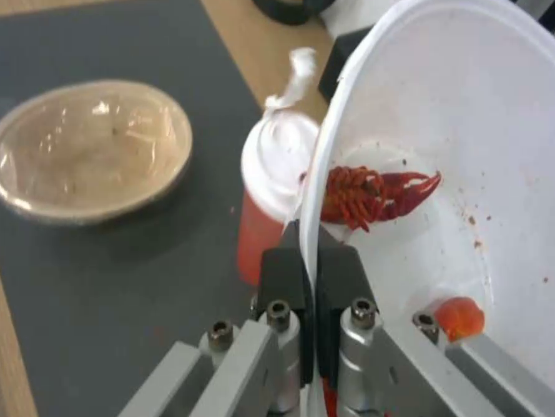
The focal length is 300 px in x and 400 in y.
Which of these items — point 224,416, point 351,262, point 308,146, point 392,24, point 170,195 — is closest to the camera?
point 224,416

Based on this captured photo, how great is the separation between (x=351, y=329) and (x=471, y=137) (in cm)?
16.1

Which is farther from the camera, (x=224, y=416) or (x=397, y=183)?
(x=397, y=183)

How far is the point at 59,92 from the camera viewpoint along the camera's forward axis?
1.228ft

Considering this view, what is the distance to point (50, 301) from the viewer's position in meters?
0.344

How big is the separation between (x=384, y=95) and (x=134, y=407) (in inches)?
6.38

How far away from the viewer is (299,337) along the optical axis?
0.299ft

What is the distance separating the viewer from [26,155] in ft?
1.146

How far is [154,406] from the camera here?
66 mm

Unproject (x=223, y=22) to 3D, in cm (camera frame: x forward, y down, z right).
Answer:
(61.3, -28.2, -10.9)

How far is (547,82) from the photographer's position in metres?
0.167

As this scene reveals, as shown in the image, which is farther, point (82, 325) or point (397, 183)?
point (82, 325)

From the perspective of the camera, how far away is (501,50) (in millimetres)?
164

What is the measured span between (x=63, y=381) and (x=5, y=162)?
18.9 cm

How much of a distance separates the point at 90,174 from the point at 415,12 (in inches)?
16.15

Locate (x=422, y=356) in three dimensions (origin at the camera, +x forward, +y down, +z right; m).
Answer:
(0.070, 0.026, 0.034)

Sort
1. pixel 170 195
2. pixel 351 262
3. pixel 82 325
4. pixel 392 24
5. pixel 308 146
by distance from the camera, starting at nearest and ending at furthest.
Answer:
pixel 351 262 → pixel 392 24 → pixel 308 146 → pixel 82 325 → pixel 170 195

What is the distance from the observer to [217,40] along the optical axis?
58.7 cm

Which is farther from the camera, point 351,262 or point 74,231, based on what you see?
point 74,231

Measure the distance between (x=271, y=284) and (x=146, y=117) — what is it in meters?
0.384

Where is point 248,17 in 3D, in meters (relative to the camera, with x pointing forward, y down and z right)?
(0.643, -0.304, -0.061)

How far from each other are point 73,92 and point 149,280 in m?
0.203

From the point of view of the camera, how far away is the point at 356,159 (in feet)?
0.606
